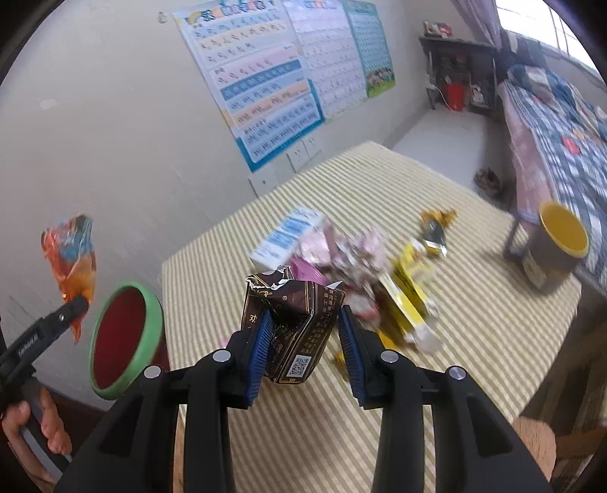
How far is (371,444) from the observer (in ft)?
0.521

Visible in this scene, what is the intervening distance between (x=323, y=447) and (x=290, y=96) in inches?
34.67

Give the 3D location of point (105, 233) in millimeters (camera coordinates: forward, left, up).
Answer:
(417, 490, 56)

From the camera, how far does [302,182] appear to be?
0.457 metres

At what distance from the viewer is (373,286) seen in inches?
8.54

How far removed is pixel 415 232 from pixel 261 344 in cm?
27.9

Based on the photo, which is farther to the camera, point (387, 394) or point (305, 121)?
point (305, 121)

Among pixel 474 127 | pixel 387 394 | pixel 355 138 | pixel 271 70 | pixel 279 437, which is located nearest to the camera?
pixel 387 394

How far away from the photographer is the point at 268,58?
0.532m

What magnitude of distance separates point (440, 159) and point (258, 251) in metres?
1.294

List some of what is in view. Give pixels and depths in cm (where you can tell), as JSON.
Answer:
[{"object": "bin", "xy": [125, 338], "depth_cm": 38.5}, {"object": "checked table", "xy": [474, 341], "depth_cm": 18.6}, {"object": "crumpled dark brown carton", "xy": [294, 322], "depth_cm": 11.2}, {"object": "bag", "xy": [70, 262]}]

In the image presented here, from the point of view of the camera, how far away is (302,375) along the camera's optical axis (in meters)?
0.123

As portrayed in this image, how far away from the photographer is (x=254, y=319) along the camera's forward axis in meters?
0.113

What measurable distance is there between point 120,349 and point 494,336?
661 millimetres

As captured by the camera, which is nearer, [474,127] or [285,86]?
[285,86]

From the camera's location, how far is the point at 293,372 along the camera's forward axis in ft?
0.390

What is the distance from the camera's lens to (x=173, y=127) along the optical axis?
0.453 m

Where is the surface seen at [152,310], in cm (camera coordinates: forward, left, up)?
(33.0, 25.8, -9.2)
